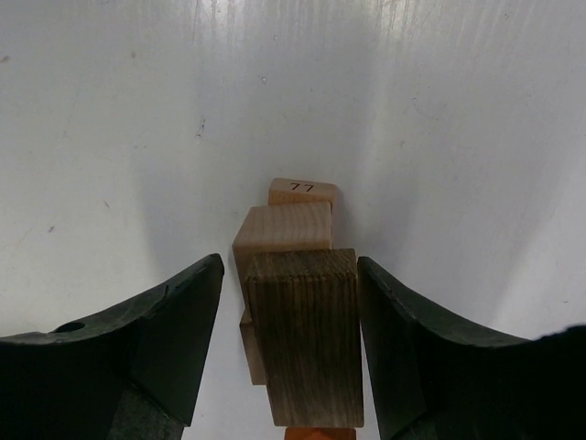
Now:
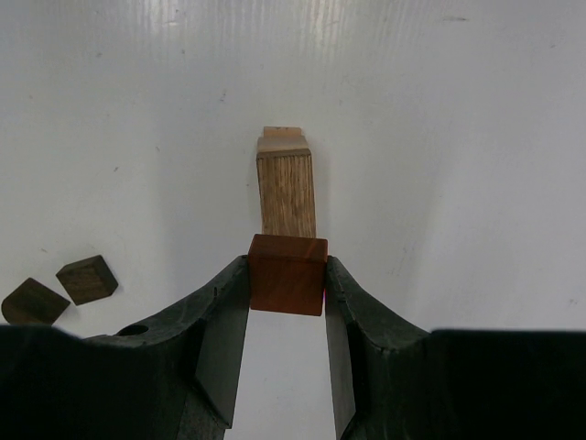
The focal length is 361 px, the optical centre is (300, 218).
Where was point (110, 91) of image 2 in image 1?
[28, 116]
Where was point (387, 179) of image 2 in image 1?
[474, 271]
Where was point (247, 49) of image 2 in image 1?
[240, 51]
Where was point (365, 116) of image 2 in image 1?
[446, 170]
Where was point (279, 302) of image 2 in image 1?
moved
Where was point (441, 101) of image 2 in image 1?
out of view
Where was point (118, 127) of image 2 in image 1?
[47, 171]
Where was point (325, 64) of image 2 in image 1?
[378, 78]
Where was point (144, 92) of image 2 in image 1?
[78, 119]
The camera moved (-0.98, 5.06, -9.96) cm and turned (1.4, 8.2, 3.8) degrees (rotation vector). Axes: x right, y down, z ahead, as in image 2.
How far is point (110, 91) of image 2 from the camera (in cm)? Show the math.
Same point in image 1: (28, 116)
Lens distortion: small
With the camera's turn undone = (28, 116) rotated by (-1.4, -8.2, -3.8) degrees = (-68, 135)
Shift in x = -68 - 110 = -178 px
Pixels from centre = -68 - 300 = -368 px
Depth = (focal length * move right - pixels from centre * move ahead) / shift = (361 * (-0.98) - (-368) * (-9.96)) / (-178) = (-353.78 - 3665.28) / (-178) = -4019.06 / (-178) = 22.6 cm
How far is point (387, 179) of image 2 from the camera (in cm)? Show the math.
Same point in image 1: (474, 271)
Lens distortion: small
With the camera's turn undone = (474, 271) rotated by (-1.4, -8.2, -3.8) degrees = (418, 267)
Shift in y = 267 - 179 = 88 px
Pixels from centre = 267 - 218 = 49 px
Depth = (focal length * move down - pixels from centre * move ahead) / shift = (361 * 5.06 - 49 * (-9.96)) / 88 = (1826.66 - (-488.04)) / 88 = 2314.7 / 88 = 26.3 cm
